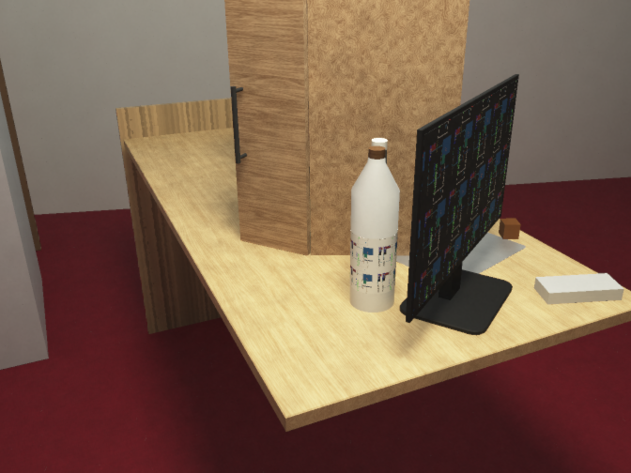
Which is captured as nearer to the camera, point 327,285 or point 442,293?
point 442,293

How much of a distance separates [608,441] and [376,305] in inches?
52.01

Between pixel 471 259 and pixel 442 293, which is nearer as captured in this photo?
pixel 442 293

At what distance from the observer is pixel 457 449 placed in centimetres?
198.8

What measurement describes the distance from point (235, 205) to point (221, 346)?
102.3 centimetres

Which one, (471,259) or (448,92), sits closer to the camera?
(448,92)

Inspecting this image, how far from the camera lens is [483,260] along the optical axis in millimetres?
1361

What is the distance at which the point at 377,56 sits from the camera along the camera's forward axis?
1.207 m

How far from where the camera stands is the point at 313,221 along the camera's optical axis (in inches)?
53.52

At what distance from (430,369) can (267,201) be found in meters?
0.563

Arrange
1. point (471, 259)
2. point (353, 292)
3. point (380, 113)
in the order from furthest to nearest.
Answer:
point (471, 259), point (380, 113), point (353, 292)

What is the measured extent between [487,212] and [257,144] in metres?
0.509

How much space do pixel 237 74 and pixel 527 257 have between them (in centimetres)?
75.4

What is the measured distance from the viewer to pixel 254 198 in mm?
1395

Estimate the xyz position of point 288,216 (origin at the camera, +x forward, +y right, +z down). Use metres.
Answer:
(1.369, -0.059, -0.045)

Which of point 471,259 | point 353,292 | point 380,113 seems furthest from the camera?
point 471,259

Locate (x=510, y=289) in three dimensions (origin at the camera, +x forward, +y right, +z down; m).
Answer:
(1.223, 0.392, 0.107)

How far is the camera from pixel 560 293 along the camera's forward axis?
1.178 meters

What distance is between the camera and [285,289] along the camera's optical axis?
1255 millimetres

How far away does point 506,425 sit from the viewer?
6.830 feet

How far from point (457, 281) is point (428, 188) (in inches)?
13.72

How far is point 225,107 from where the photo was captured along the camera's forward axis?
238.4cm

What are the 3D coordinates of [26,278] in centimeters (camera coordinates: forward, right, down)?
(231.9, -106.7, 15.5)
